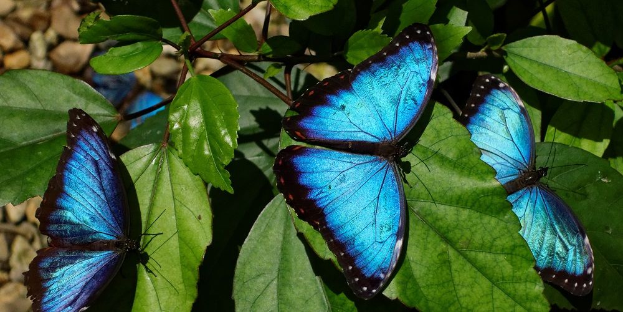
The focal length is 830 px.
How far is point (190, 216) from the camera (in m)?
0.368
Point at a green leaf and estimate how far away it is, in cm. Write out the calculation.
Location: (205, 128)
Opposite edges: (196, 76), (215, 186)
Size in pixels = √((215 − 196)² + (186 − 76)²) = 112 px
Real size ≈ 4.7 cm
Distance = focal length × real size ÷ size in pixels = 830 × 4.7 ÷ 112 = 34.8 cm
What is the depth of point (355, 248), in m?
0.345
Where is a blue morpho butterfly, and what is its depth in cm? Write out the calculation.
Location: (359, 156)
Opposite edges: (347, 282), (404, 29)
Size in pixels = √((404 − 347)² + (282 − 29)²) = 259 px
Real size ≈ 11.2 cm
Distance = focal length × real size ÷ size in pixels = 830 × 11.2 ÷ 259 = 35.9 cm
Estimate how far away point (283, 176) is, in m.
0.355
